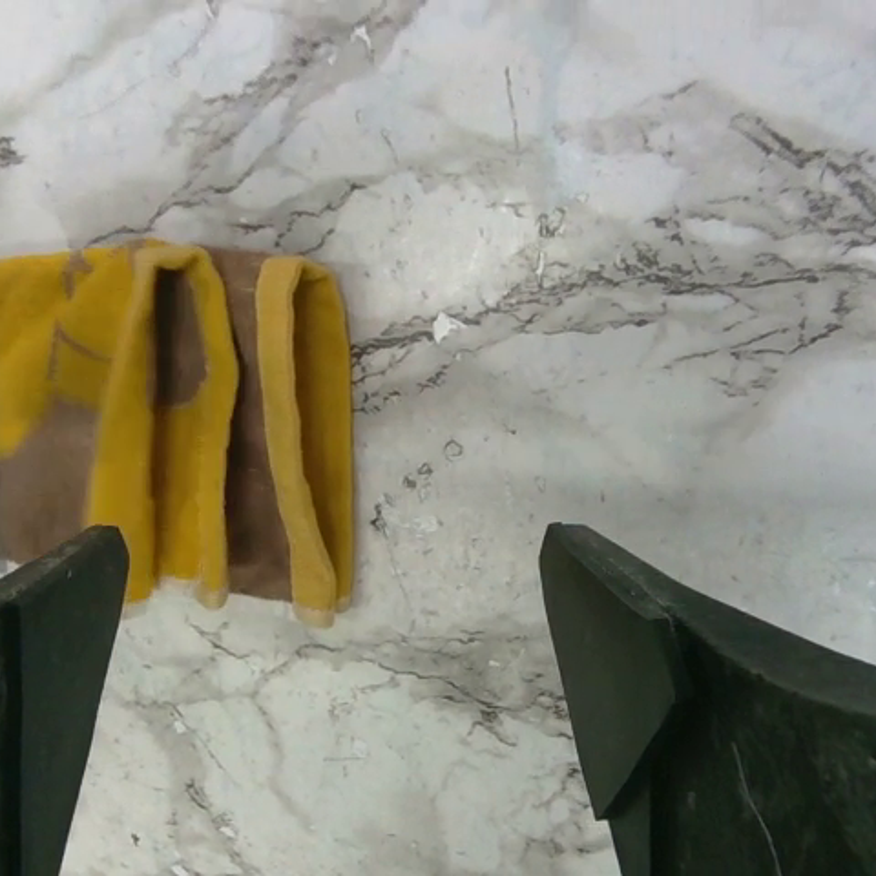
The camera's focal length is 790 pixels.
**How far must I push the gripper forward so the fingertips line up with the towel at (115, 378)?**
0.094 m from the fingertips.

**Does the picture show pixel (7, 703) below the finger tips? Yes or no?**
Yes.

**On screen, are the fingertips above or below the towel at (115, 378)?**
In the shot, the fingertips are below the towel at (115, 378).

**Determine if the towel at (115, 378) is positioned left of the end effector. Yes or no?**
yes

